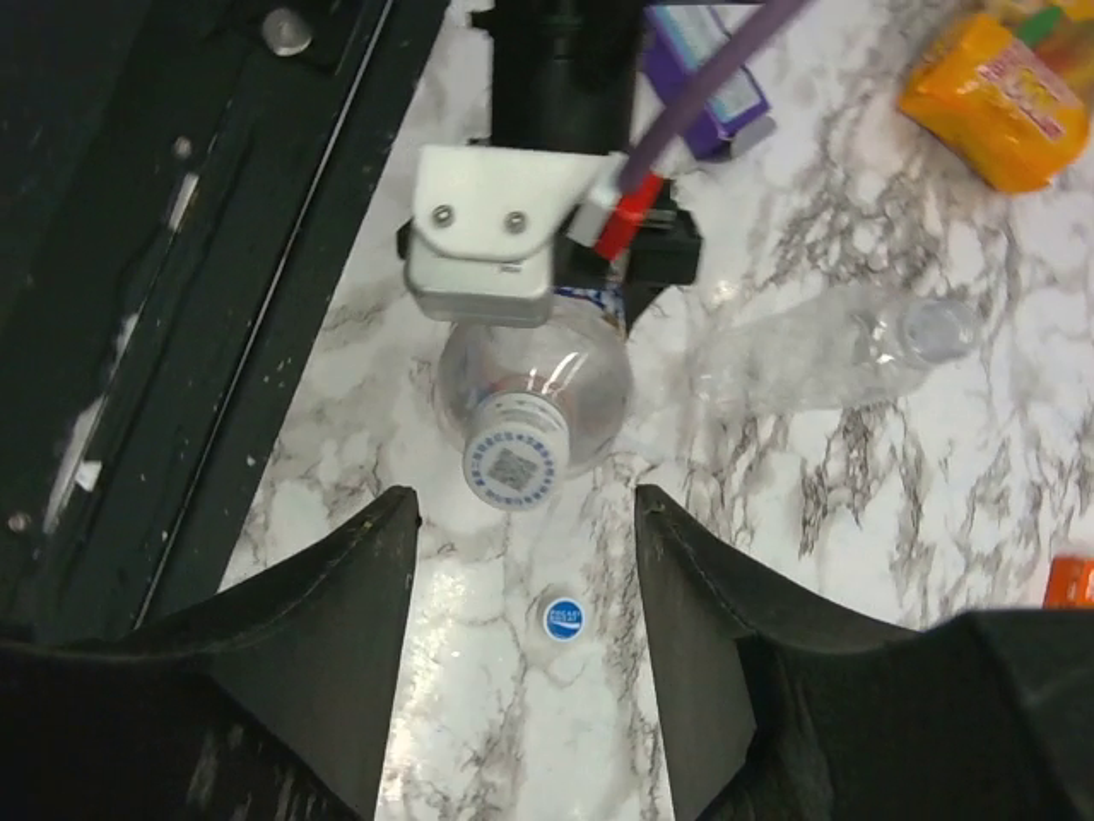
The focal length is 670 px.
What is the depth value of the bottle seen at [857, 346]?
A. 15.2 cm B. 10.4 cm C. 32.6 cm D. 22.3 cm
C. 32.6 cm
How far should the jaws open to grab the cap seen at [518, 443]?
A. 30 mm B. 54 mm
A. 30 mm
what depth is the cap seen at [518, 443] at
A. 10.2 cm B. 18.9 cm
B. 18.9 cm
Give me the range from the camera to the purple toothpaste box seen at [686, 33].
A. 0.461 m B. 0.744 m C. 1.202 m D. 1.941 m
A. 0.461 m
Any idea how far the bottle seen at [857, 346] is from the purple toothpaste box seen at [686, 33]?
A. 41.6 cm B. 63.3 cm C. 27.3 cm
C. 27.3 cm
